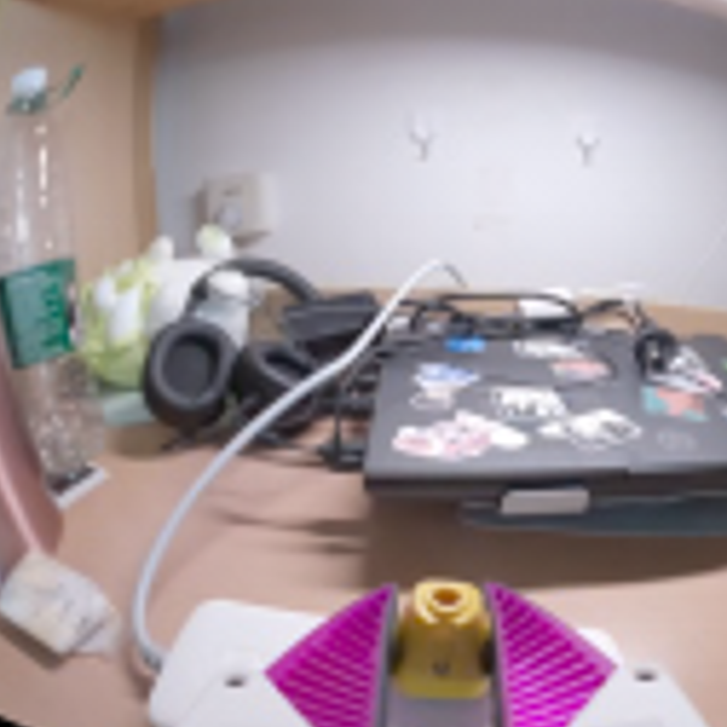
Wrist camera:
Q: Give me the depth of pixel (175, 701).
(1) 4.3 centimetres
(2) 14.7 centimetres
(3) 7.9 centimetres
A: (2) 14.7 centimetres
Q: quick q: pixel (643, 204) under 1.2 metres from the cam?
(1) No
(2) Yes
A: (2) Yes
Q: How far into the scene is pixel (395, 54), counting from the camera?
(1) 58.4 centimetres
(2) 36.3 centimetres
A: (1) 58.4 centimetres
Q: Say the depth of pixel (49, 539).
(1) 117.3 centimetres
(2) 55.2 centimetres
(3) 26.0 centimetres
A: (3) 26.0 centimetres
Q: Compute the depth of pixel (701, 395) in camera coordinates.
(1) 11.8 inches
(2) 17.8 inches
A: (1) 11.8 inches
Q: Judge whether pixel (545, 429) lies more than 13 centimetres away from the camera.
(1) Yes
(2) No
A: (1) Yes
